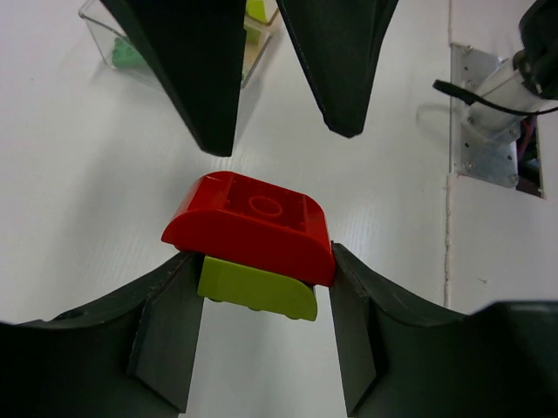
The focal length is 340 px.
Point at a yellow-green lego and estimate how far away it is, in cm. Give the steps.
Location: (253, 287)
Opposite edges: (201, 275), (316, 305)
Apparent size = √((316 - 201)² + (305 - 275)²) = 119 px
Physical size ≈ 4.6 cm
Depth = focal length × physical size / apparent size = 340 × 4.6 / 119 = 13.1 cm
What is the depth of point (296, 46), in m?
0.09
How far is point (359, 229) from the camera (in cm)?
35.9
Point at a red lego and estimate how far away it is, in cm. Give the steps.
Location: (241, 219)
Opposite edges: (181, 204), (330, 243)
Apparent size = √((330 - 181)² + (243 - 204)²) = 154 px
Physical size ≈ 5.5 cm
Depth = focal length × physical size / apparent size = 340 × 5.5 / 154 = 12.1 cm
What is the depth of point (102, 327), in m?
0.06
